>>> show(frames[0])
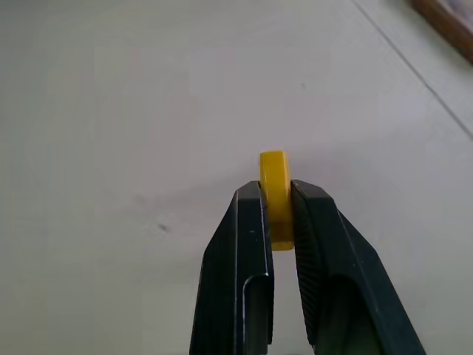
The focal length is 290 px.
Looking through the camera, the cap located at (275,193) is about 0.091 metres away.
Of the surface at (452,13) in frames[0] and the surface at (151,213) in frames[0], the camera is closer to the surface at (151,213) in frames[0].
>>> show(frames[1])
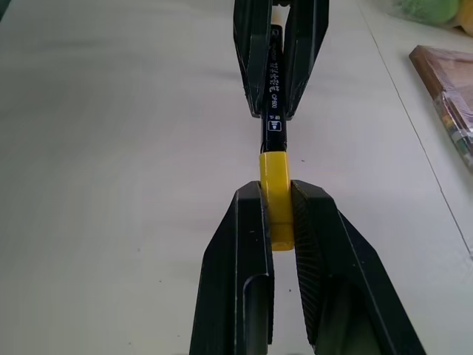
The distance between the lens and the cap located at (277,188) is 0.094 metres.
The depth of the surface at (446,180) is 0.284 metres.
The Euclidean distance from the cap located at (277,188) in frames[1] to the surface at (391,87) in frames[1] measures 0.332 metres.
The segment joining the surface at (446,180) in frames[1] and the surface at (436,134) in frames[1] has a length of 0.059 metres.
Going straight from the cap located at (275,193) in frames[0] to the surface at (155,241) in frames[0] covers 0.081 metres.
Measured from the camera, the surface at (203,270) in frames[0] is 0.064 metres away.
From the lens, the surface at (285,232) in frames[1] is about 0.088 metres away.
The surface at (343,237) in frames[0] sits 0.065 metres from the camera.
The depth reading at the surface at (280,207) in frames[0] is 0.089 metres.
